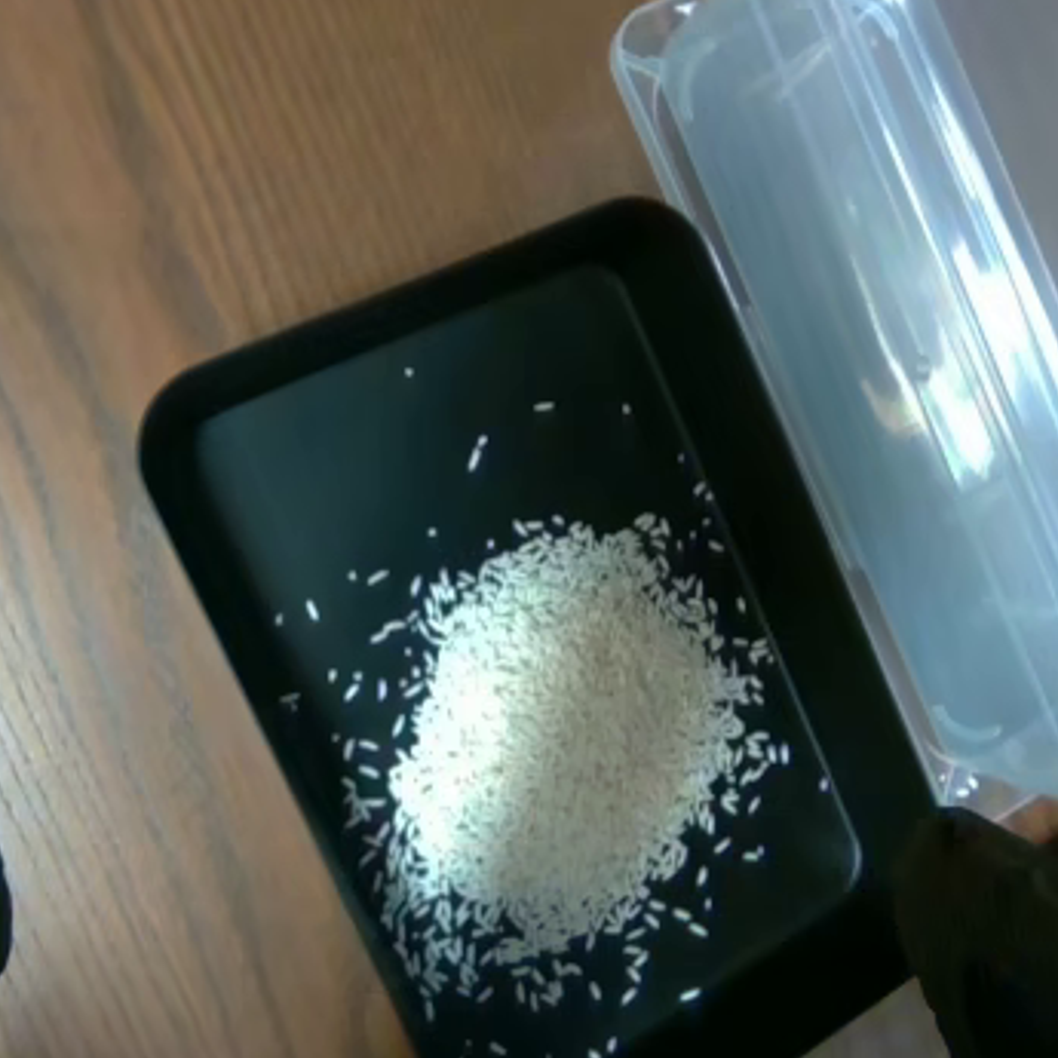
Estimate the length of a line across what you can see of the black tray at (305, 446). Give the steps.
Real size ≈ 18.9 cm
Edges: (299, 793), (834, 571)
Size in pixels = √((834 − 299)² + (793 − 571)²) = 579 px
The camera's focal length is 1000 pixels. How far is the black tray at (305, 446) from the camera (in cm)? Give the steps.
Depth = focal length × real size ÷ size in pixels = 1000 × 18.9 ÷ 579 = 32.6 cm
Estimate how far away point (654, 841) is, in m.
0.339
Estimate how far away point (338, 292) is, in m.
0.315
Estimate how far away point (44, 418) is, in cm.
29.1
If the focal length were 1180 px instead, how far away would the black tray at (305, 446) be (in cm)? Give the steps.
Depth = focal length × real size ÷ size in pixels = 1180 × 18.9 ÷ 579 = 38.5 cm
